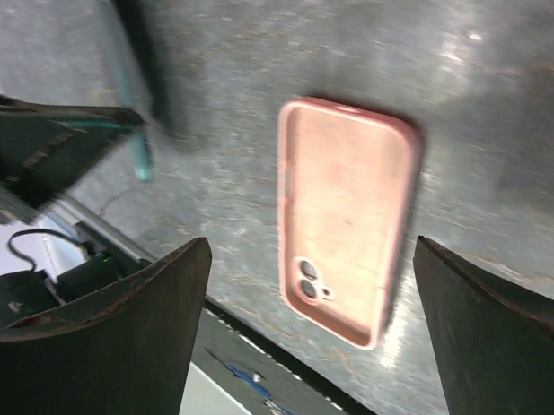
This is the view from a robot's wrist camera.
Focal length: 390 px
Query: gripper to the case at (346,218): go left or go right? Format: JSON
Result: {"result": "right"}
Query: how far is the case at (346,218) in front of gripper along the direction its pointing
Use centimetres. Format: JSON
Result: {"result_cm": 5.3}
